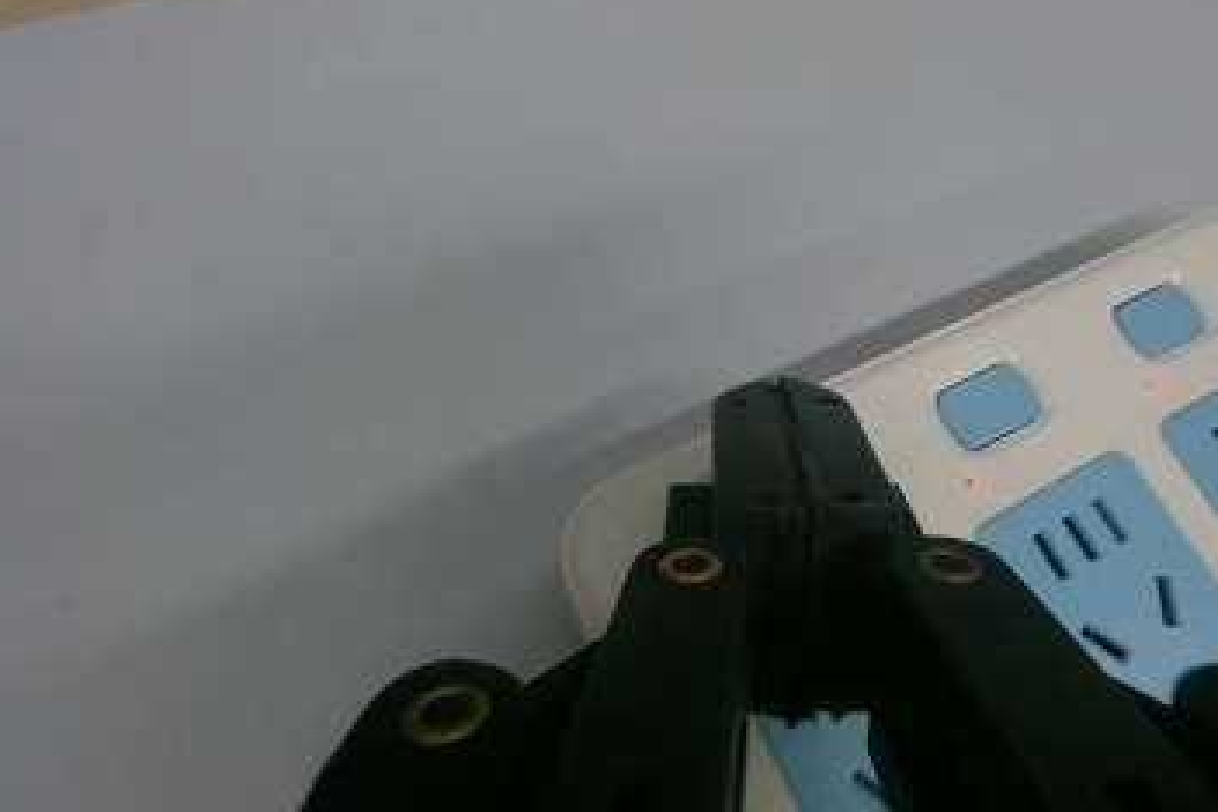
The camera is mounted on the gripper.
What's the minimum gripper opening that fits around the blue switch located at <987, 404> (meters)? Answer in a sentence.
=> The real width of the blue switch located at <987, 404> is roughly 0.011 m.
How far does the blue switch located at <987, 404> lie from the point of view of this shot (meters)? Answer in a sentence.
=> The image puts the blue switch located at <987, 404> at a depth of 0.125 m.
